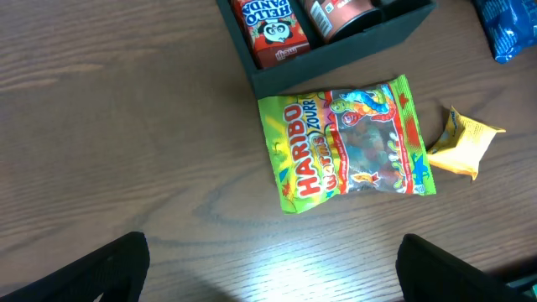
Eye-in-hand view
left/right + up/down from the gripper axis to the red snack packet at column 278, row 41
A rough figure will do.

1 cm to the right / 5 cm up

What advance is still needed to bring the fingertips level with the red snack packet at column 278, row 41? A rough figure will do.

24 cm

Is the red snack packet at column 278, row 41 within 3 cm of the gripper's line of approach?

no

